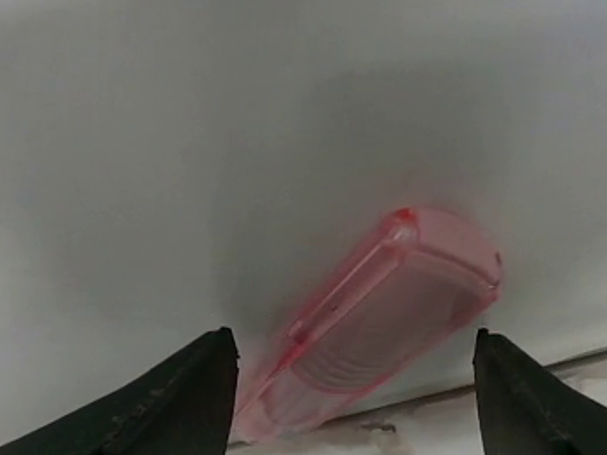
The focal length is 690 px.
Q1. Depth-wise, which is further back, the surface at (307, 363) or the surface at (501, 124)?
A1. The surface at (307, 363)

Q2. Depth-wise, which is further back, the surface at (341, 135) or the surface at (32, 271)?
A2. The surface at (32, 271)

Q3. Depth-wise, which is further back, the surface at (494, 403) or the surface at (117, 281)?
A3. The surface at (117, 281)

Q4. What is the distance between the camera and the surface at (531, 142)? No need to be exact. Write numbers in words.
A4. Eleven centimetres

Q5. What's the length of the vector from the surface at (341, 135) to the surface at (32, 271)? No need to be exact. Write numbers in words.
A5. Seven centimetres

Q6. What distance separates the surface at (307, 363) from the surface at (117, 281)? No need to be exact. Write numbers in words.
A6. Four centimetres

